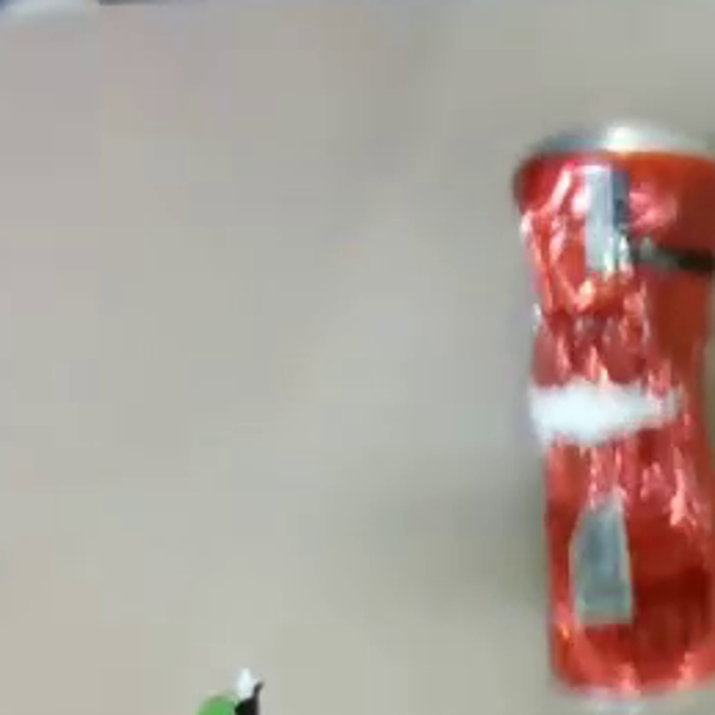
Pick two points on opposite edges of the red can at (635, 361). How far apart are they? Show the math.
Physical size ≈ 13.1 cm
Edge pixels: (618, 125), (661, 694)
Size in pixels = √((661 - 618)² + (694 - 125)²) = 571 px
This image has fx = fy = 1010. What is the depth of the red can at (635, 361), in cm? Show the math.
Distance = focal length · physical size / size in pixels = 1010 · 13.1 / 571 = 23.2 cm
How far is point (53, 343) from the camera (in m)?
0.30
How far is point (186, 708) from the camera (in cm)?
31.0
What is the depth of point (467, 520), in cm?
28.2
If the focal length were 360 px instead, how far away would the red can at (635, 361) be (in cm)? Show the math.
Distance = focal length · physical size / size in pixels = 360 · 13.1 / 571 = 8.3 cm
